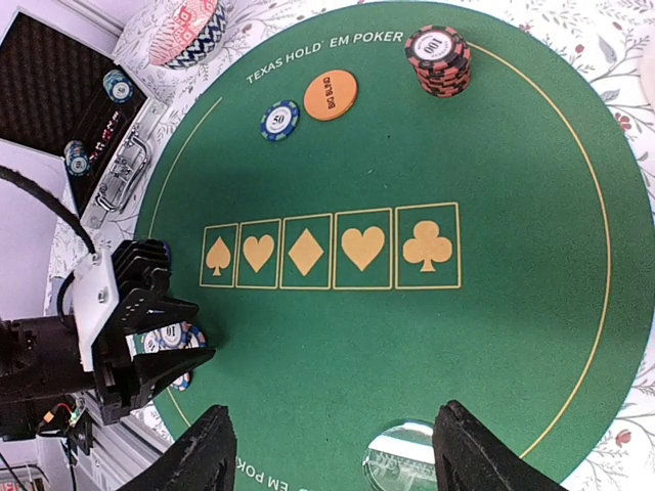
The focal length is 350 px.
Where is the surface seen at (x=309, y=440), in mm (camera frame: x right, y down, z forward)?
(-15, 146, 231)

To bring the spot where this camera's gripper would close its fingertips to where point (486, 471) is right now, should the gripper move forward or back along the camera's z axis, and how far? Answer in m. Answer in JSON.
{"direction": "back", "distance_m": 0.035}

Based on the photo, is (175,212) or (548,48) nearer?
(548,48)

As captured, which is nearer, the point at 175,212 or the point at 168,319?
the point at 168,319

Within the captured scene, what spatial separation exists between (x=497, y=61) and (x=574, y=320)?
189 mm

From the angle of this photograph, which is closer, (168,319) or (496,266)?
(496,266)

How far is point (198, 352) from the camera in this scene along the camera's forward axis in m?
0.245

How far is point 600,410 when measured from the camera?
15.0 centimetres

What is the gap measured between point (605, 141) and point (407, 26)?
185 millimetres

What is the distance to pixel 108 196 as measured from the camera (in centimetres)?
40.1

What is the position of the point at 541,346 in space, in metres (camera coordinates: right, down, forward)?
(0.127, 0.061, 0.177)

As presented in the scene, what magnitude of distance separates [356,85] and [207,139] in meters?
0.168

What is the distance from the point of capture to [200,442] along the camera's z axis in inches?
2.80

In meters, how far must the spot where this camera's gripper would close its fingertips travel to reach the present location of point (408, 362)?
0.131

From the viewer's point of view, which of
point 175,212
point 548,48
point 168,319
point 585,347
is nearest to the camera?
point 585,347

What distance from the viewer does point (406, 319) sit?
21.8 cm

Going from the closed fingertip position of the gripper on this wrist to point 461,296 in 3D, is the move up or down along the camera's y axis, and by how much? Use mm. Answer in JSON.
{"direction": "up", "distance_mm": 20}

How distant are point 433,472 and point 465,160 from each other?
0.683 feet

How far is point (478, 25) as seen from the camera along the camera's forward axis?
0.745ft

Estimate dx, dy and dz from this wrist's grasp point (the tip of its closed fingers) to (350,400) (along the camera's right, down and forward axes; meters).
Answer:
(0.013, 0.055, 0.131)

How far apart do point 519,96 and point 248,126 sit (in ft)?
0.775

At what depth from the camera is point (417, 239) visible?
0.224 metres

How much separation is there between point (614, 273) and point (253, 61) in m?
0.372

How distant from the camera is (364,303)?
23.3cm

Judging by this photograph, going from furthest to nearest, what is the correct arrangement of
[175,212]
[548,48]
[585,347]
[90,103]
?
[90,103] > [175,212] > [548,48] > [585,347]

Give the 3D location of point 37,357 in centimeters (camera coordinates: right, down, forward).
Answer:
(-18.2, 7.1, 15.7)

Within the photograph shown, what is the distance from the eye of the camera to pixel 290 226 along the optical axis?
271 millimetres
